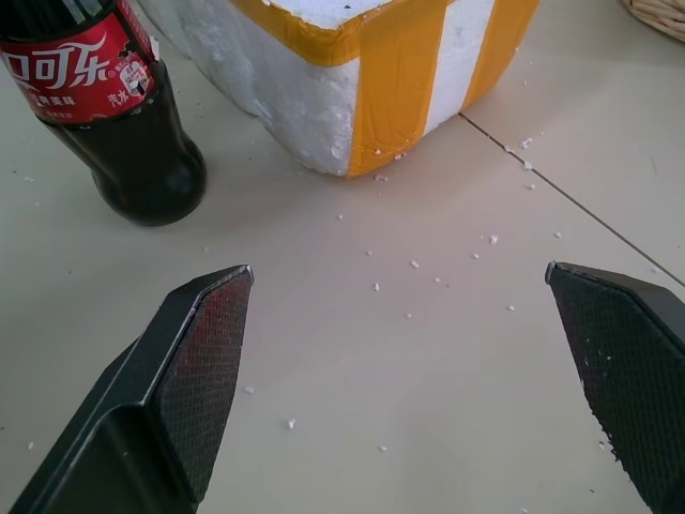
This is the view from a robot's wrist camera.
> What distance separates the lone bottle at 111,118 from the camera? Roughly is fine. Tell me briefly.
Maybe 0.17 metres.
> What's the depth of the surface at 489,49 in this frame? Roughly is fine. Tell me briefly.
It's about 0.23 metres away.
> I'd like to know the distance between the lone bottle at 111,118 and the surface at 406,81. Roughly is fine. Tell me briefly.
~0.13 metres
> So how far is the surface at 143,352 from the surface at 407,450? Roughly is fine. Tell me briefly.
That's roughly 0.15 metres.
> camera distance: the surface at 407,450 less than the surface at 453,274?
yes
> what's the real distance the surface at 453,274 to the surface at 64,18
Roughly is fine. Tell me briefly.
Approximately 0.19 metres.
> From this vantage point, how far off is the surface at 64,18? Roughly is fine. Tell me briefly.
Somewhere near 0.14 metres.
